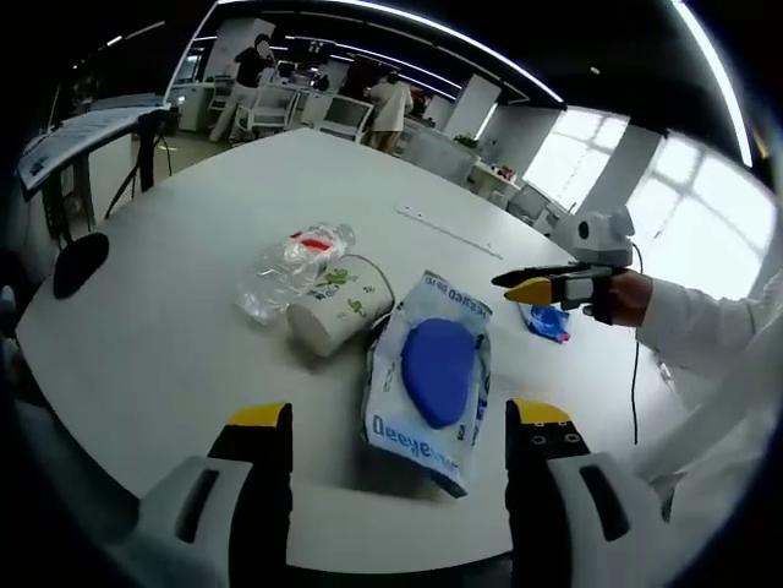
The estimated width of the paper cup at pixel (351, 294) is 0.054 meters.
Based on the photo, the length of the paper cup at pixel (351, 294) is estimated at 0.096 meters.
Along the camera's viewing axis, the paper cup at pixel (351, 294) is 0.211 meters out.
